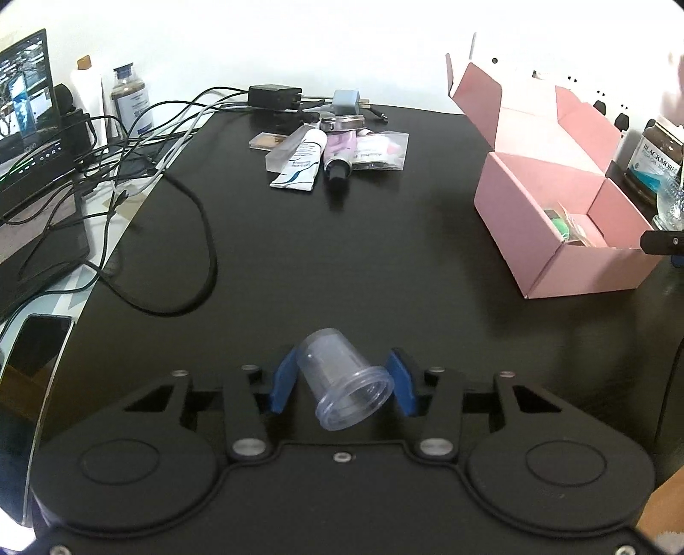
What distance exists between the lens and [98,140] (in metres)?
0.39

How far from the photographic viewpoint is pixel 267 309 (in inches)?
7.48

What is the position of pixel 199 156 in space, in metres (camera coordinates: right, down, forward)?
(-0.163, -0.137, 0.316)

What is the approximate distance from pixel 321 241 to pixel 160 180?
0.641 feet

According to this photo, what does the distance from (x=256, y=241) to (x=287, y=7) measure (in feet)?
1.31

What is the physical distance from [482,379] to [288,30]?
0.51m

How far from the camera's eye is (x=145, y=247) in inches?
8.61

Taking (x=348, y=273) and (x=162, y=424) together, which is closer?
(x=162, y=424)

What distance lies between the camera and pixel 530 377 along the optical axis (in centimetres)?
16.5

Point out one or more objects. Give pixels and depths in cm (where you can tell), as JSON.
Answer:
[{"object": "dark phone", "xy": [39, 342]}, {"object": "black desk", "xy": [364, 265], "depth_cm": 21.9}, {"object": "clear plastic cup", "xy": [344, 378]}]

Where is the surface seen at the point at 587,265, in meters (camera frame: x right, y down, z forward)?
(0.178, -0.008, 0.182)

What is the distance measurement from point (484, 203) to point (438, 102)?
1.018ft

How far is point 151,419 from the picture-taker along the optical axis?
6.0 cm

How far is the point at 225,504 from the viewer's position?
1.66 inches

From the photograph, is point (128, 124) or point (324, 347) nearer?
point (324, 347)

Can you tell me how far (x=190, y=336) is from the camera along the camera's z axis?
17.2 cm

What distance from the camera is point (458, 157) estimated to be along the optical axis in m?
0.35

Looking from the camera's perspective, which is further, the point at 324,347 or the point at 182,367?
the point at 182,367
